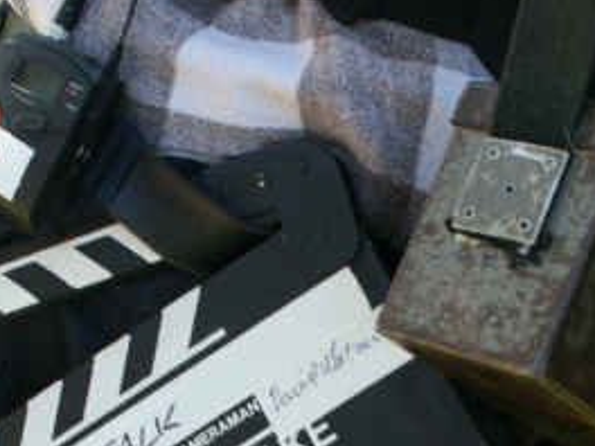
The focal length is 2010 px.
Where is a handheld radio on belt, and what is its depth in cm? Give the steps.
Pixel: (32, 122)
Endpoints: (12, 221), (48, 37)
Apparent size = √((48 − 12)² + (221 − 37)²) = 187 px
Real size ≈ 9.5 cm
Depth = focal length × real size ÷ apparent size = 2010 × 9.5 ÷ 187 = 102.1 cm
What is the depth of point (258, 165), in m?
0.99
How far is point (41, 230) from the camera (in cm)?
102.5
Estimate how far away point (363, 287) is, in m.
0.98
